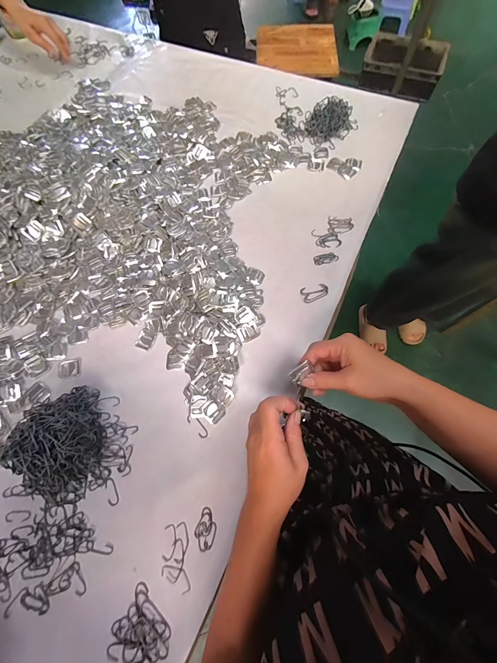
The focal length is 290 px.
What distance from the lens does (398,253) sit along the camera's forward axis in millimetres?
1513

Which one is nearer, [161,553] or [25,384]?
[161,553]

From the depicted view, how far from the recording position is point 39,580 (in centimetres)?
38.0

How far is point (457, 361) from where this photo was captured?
1321mm

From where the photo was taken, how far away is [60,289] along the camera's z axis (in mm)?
532

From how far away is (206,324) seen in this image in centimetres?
47.5

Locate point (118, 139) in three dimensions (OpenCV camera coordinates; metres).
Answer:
(-0.284, -0.421, 0.628)

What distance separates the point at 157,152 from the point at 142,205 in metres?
0.161

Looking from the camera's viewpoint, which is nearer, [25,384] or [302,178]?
[25,384]

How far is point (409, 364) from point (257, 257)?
1089 mm

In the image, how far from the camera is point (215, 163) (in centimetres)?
62.9

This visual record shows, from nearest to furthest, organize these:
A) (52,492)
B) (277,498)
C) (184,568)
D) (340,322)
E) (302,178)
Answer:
(277,498)
(184,568)
(52,492)
(302,178)
(340,322)

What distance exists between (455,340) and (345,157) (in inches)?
42.45

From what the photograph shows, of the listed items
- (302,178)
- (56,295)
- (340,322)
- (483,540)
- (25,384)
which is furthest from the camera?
(340,322)

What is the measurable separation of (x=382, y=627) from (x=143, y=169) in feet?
2.449

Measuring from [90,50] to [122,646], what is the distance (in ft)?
4.318

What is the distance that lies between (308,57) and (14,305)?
4.175 feet

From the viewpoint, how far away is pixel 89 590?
375mm

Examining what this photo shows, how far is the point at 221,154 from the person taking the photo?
64.1 cm

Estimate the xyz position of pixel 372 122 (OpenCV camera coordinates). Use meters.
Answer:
(0.284, -0.478, 0.656)

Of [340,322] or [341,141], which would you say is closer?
[341,141]

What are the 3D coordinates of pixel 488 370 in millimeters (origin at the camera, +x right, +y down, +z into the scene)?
(1096, 178, 1307)

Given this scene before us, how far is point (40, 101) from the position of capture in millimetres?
759
